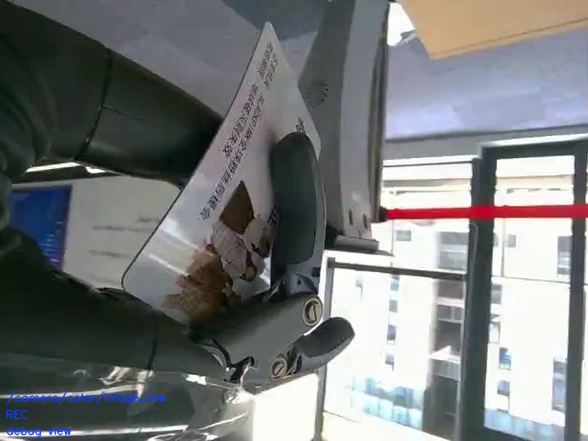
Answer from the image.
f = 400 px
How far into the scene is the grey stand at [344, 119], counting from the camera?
about 1.28 metres
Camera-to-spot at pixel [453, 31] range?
about 0.51 metres
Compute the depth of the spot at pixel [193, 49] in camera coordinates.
about 2.11 metres
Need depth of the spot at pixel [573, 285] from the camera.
about 2.89 metres
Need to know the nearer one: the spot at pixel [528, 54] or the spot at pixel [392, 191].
the spot at pixel [528, 54]
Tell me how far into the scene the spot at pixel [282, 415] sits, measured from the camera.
about 3.28 metres
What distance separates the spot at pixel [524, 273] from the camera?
about 3.10 metres
